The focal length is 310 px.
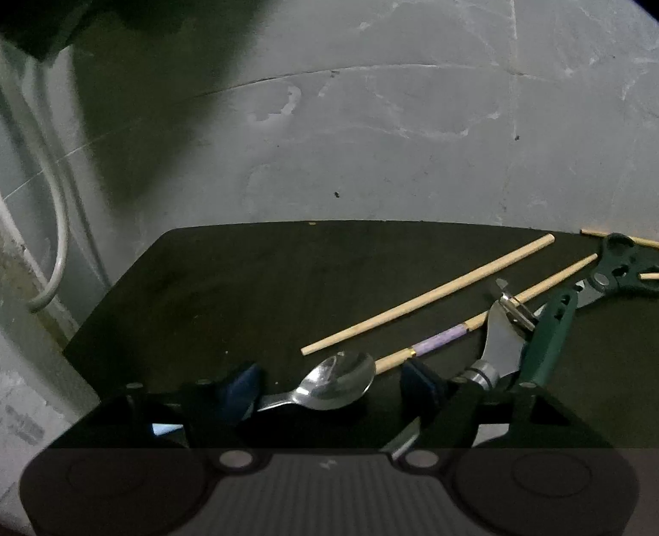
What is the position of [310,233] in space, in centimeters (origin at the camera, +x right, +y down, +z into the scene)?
(-1.7, -3.0, 28.0)

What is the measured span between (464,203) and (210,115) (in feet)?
0.789

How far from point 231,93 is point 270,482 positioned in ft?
0.917

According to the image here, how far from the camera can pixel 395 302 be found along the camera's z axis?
19.8 cm

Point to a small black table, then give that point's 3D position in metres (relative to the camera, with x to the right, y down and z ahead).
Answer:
[240,293], at (-0.065, 0.018, 0.225)

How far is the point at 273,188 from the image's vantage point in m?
0.288

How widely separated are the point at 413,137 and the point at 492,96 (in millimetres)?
75

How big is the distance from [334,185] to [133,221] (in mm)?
269

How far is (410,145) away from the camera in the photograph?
0.237 metres

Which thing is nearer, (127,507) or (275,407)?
(127,507)

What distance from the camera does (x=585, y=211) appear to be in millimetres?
222

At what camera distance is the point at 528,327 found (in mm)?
156

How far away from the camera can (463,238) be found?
0.246 meters

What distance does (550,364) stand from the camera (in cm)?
12.7

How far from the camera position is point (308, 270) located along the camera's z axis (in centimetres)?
23.7

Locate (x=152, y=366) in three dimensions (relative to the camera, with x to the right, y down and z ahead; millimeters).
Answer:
(-116, 62, 177)

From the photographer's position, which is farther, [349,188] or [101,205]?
[101,205]

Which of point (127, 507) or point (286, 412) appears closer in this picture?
point (127, 507)
